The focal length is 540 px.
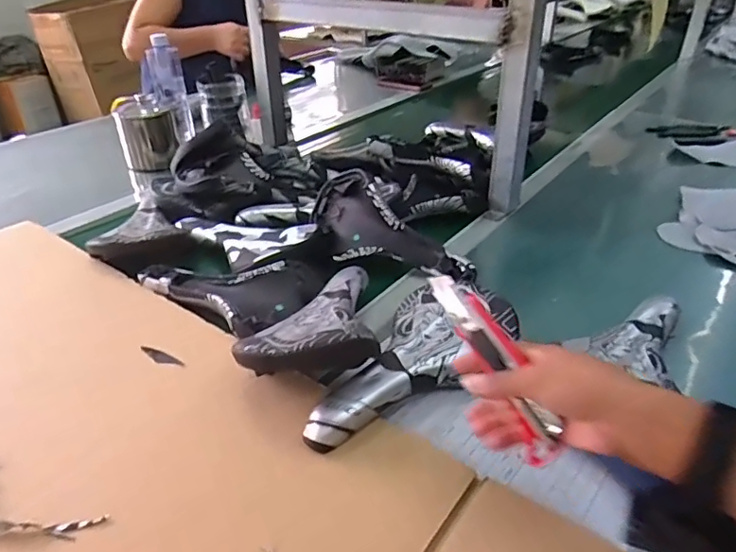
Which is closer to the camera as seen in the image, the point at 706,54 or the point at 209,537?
the point at 209,537

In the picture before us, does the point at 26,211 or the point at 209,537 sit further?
the point at 26,211

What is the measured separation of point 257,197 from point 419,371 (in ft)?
1.58

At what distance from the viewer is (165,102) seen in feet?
3.66

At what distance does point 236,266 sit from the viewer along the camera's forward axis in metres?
0.72

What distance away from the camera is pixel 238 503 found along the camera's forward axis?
1.408ft

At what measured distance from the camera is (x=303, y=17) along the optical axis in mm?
1001

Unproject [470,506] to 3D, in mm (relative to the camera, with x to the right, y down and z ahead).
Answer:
(78, 175, 408)

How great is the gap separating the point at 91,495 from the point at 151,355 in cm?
17.8

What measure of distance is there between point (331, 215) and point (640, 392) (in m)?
0.55

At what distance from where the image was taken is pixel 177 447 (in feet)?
1.56

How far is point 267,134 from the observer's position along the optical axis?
3.861 feet

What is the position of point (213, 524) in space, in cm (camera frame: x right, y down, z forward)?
(-12.0, 19.2, 41.6)

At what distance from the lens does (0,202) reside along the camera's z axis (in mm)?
986

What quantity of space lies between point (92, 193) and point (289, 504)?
862 millimetres

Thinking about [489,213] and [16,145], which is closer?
[489,213]

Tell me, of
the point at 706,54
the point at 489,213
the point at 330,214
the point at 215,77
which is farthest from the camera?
the point at 706,54

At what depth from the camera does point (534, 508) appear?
1.340 feet

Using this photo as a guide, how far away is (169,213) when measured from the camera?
2.841 ft

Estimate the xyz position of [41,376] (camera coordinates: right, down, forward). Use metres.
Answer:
(-0.334, 0.103, 0.549)

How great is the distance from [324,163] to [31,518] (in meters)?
0.74

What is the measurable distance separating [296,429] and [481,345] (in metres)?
0.19

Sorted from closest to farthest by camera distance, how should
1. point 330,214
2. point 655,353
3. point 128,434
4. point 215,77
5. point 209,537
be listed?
1. point 209,537
2. point 128,434
3. point 655,353
4. point 330,214
5. point 215,77
